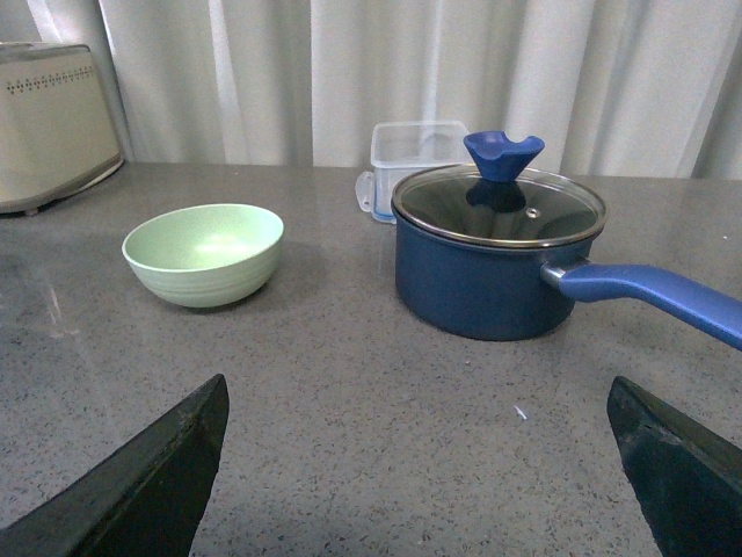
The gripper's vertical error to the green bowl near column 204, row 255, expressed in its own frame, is 0.136 m down.
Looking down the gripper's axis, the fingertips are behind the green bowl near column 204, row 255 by 0.336 m.
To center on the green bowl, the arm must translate left.
